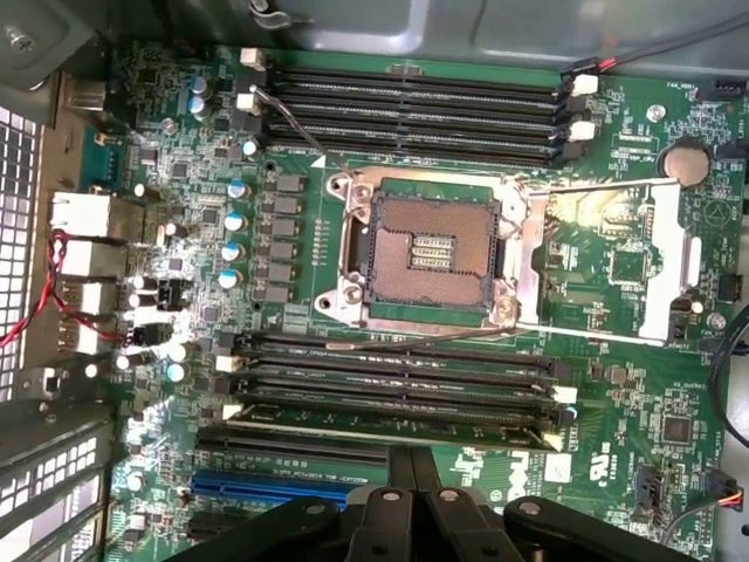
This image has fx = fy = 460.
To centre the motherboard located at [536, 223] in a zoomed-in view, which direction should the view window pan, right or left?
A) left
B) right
B) right
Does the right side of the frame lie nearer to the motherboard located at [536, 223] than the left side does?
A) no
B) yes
B) yes
